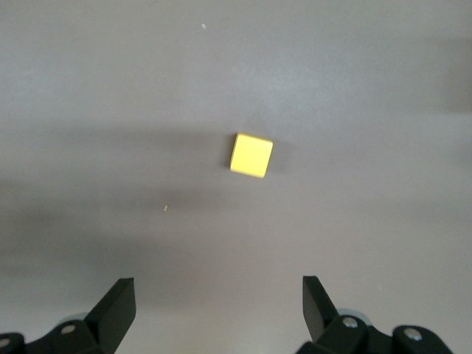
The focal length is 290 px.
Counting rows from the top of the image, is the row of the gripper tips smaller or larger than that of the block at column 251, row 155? larger
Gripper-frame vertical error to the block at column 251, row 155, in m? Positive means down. -0.064
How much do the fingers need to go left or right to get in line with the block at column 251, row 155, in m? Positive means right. 0.031
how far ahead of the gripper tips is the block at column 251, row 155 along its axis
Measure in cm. 23.7
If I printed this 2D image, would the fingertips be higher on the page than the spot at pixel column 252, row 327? yes
